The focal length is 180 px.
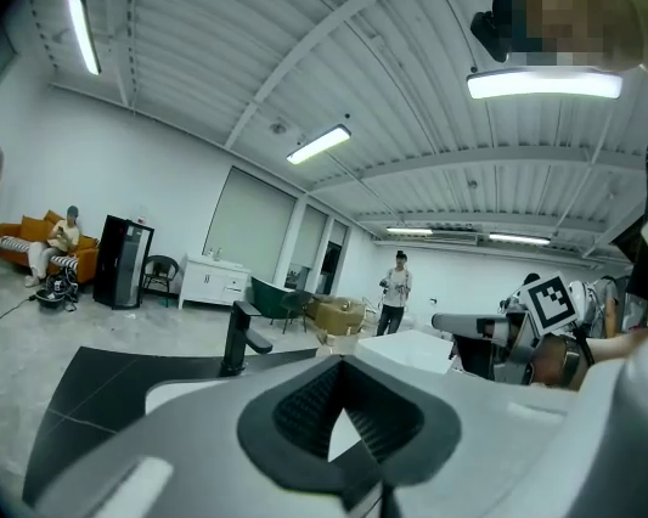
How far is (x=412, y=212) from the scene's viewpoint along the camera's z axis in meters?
3.642

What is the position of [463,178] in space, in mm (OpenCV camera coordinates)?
(1970, -1180, 2084)

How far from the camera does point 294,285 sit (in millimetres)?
4315

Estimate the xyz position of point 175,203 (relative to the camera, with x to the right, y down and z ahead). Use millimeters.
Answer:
(-2364, -886, 2456)

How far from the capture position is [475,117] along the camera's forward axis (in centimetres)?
117.0

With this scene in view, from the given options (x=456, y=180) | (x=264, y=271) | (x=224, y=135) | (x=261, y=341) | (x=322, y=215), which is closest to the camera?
(x=261, y=341)

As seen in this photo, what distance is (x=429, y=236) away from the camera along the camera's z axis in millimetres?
4136

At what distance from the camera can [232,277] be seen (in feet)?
9.004

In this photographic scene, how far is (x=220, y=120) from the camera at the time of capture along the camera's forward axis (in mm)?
2220

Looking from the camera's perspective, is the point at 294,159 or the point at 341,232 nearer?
the point at 294,159

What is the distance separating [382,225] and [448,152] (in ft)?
9.348

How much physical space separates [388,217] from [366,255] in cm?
141.7

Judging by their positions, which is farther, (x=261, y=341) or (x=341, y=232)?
(x=341, y=232)

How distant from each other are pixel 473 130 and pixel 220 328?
372.2cm

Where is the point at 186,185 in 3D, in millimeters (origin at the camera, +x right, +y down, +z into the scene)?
(-2239, -1197, 2525)

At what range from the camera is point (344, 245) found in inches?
187.58

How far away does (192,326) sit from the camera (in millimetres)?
1911

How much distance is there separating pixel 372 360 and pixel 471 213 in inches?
127.41

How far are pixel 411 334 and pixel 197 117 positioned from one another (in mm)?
4400

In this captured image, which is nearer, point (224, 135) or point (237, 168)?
point (224, 135)

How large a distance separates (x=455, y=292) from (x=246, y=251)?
4.731 m

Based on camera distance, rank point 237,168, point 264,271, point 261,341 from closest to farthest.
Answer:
point 261,341
point 237,168
point 264,271

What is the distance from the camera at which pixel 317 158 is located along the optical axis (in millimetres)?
2813
